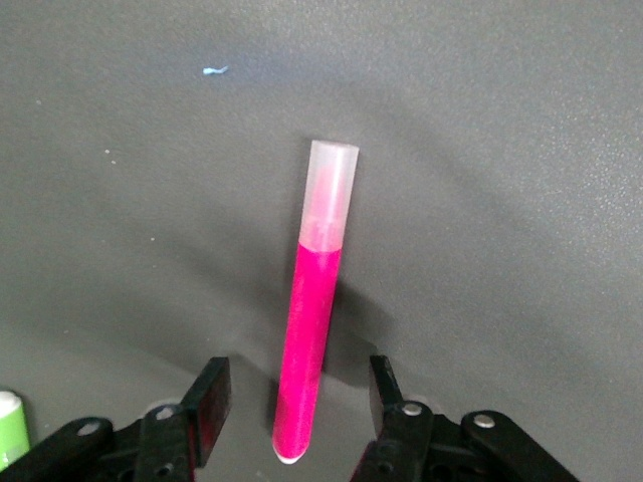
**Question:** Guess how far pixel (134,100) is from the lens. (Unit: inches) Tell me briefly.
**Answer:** From the lens, pixel (134,100) is about 5.2 inches away.

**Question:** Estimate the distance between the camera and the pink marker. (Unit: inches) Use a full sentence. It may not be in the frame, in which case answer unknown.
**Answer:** From the lens, the pink marker is about 5.7 inches away.

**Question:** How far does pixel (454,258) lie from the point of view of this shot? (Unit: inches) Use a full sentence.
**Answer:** Seen from the camera, pixel (454,258) lies at a depth of 5.5 inches.

